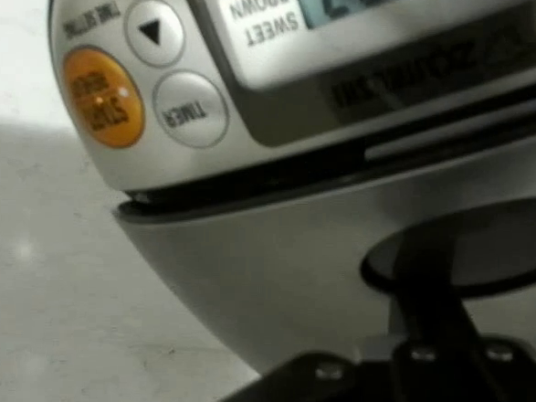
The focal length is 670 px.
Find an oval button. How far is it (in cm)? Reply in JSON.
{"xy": [104, 101], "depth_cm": 16.3}
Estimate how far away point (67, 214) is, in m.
0.500
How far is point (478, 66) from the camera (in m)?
0.137
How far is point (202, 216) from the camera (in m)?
0.171
